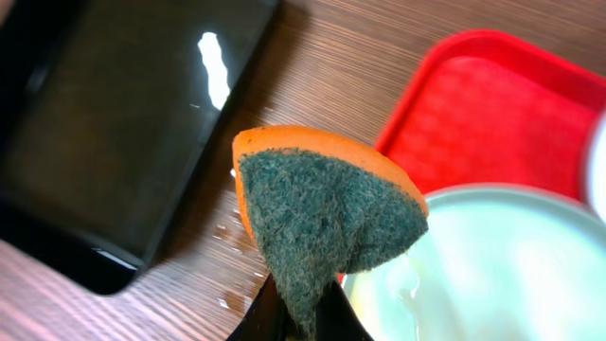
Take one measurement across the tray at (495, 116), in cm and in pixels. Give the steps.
True span: about 13.6 cm
Edges: (403, 97), (585, 143)
Span in pixels = sqrt((585 - 403)^2 + (143 - 97)^2) = 188 px
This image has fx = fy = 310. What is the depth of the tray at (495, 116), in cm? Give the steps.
Depth = focal length * true span / span in pixels = 310 * 13.6 / 188 = 22.4 cm
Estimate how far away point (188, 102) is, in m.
0.248
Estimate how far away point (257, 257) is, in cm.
23.4
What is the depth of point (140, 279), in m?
0.240
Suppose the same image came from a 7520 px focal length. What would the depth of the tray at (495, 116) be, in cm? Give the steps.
Depth = focal length * true span / span in pixels = 7520 * 13.6 / 188 = 544.0 cm
